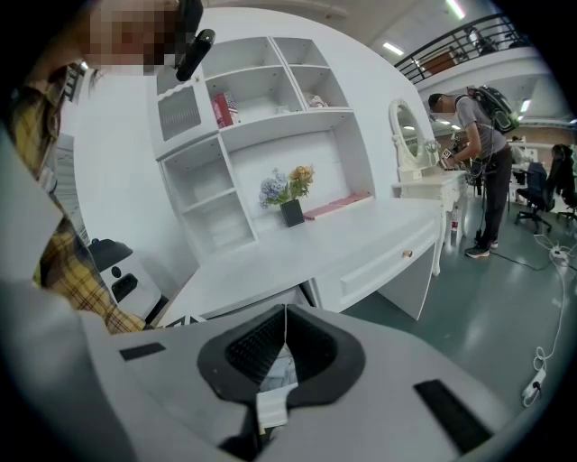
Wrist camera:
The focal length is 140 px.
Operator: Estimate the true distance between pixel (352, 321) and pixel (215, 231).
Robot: Approx. 32.6 inches.
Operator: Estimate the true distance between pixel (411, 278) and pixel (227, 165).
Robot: Approx. 42.0 inches.
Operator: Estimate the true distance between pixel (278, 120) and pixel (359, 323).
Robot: Approx. 28.6 inches.
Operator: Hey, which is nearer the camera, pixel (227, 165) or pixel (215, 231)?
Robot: Pixel (227, 165).
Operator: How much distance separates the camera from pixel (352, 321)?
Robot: Approx. 3.0 inches.
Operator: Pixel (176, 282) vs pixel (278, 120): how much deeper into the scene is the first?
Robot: Approx. 9.4 inches.
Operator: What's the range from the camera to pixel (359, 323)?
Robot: Approx. 2.8 inches.
